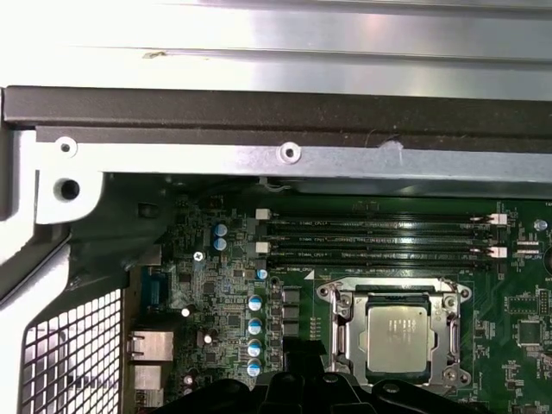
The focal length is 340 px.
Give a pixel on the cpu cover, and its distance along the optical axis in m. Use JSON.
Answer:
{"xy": [392, 289], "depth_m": 0.222}

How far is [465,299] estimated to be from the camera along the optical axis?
0.23 meters

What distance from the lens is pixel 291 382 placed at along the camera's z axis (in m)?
0.10

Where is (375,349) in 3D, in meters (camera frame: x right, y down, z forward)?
(0.063, 0.088, 0.216)

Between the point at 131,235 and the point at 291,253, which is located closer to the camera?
the point at 131,235

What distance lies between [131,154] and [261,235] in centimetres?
13.6

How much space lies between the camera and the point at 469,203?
226 millimetres

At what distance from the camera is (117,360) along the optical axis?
7.12 inches

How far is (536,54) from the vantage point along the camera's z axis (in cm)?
25.9

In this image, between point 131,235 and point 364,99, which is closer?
point 364,99

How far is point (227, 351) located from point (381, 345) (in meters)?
0.10

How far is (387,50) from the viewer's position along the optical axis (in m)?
0.26

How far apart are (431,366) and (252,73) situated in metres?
0.24

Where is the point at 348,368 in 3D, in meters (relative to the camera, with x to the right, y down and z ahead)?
(0.046, 0.101, 0.217)

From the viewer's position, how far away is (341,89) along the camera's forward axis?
10.24 inches

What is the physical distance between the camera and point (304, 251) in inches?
8.75

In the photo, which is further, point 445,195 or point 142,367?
point 445,195

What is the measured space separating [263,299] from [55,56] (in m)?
0.23
